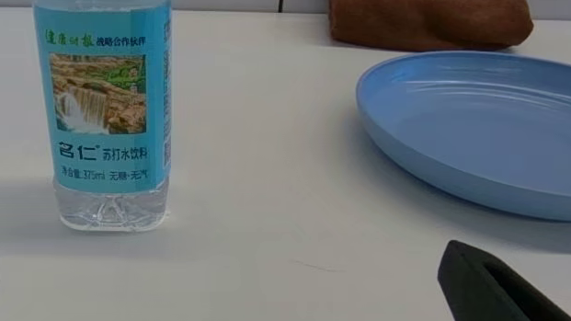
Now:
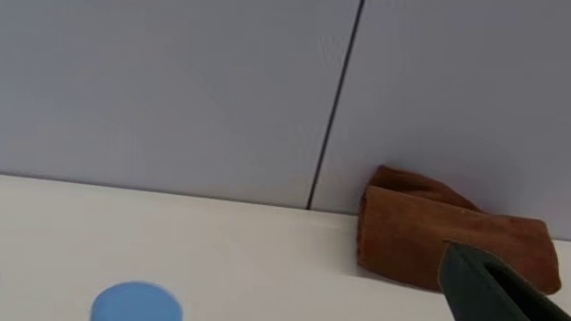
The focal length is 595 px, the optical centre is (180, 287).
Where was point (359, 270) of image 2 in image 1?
[333, 43]
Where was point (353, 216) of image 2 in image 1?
[325, 15]
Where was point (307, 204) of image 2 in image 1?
[278, 8]
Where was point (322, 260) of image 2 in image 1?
[296, 40]
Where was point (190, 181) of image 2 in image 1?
out of view
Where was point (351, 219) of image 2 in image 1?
[323, 16]
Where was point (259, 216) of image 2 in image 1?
[232, 19]
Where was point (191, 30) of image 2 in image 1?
out of view
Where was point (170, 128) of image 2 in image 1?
out of view
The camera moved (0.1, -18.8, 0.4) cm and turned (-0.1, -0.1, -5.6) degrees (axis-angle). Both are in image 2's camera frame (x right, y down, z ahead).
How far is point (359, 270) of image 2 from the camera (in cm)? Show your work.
Match in image 1: (333, 43)
Lens distortion: small
With the camera's turn undone = (333, 43) rotated by (0.1, 0.1, 5.6) degrees = (357, 58)
Shift in y = 58 − 270 = -212 px
Pixels from centre = 58 − 287 = -229 px
Depth = (focal length × move down − pixels from centre × move ahead) / shift = (595 × (-18.8) − (-229) × 0.4) / (-212) = (-11186 − (-91.6)) / (-212) = -11094.4 / (-212) = 52.3 cm
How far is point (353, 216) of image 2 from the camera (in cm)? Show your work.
Match in image 1: (325, 15)
Lens distortion: small
With the camera's turn undone = (325, 15) rotated by (0.1, 0.1, 5.6) degrees = (352, 29)
Shift in y = 29 − 216 = -187 px
Pixels from centre = 29 − 287 = -258 px
Depth = (focal length × move down − pixels from centre × move ahead) / shift = (595 × (-18.8) − (-258) × 0.4) / (-187) = (-11186 − (-103.2)) / (-187) = -11082.8 / (-187) = 59.3 cm
